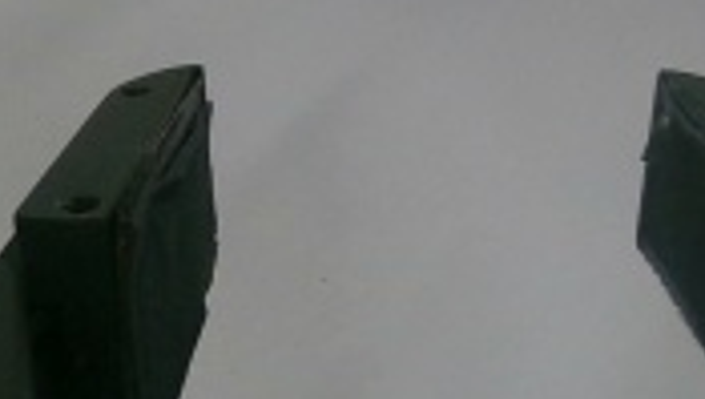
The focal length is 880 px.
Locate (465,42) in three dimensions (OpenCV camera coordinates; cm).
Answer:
(2.9, -4.0, 22.0)

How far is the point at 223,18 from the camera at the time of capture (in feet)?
0.70

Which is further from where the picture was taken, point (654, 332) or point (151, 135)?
point (654, 332)

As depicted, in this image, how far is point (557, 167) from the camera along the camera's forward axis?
21.0cm

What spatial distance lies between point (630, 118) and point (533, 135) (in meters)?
0.03

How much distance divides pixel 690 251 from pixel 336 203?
4.31 inches

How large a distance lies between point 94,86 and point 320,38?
0.180 feet

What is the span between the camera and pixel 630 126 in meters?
0.22

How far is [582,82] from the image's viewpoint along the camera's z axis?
8.65 inches

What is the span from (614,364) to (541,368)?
0.02 m

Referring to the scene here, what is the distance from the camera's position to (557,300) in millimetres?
198

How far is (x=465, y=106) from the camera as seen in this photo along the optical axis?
0.699ft

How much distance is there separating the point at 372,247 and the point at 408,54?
52 millimetres

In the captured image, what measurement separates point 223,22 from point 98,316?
145 millimetres

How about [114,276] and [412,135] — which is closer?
[114,276]

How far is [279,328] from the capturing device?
188mm

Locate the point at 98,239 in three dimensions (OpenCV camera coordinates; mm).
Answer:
(-22, 3, 77)

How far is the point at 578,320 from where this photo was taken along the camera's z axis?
0.644ft

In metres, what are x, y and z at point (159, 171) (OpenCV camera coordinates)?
(-0.019, -0.003, 0.087)

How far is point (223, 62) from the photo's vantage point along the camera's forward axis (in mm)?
210

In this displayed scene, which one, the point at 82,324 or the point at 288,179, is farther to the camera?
the point at 288,179
